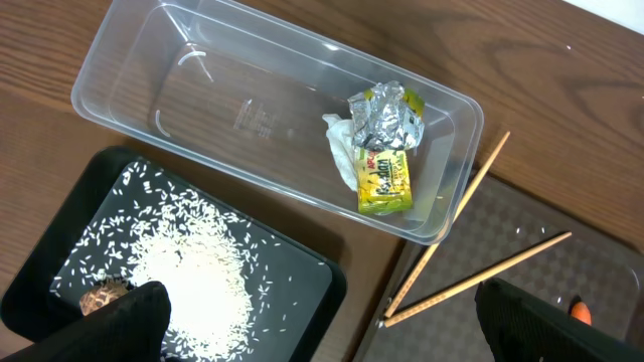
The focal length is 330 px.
camera range to the spot at pixel <17, 321> (cm) = 29.8
Euclidean the spot at pixel <259, 142>–the spot at pixel <278, 32> (cm) = 11.7
further back: the spot at pixel <278, 32> or the spot at pixel <61, 197> = spot at pixel <61, 197>
the spot at pixel <424, 87> or the spot at pixel <259, 142> nearer camera = spot at pixel <424, 87>
the spot at pixel <223, 28> camera distance (cm) = 30.8
estimated depth of the spot at pixel <471, 43> (cm) = 39.0
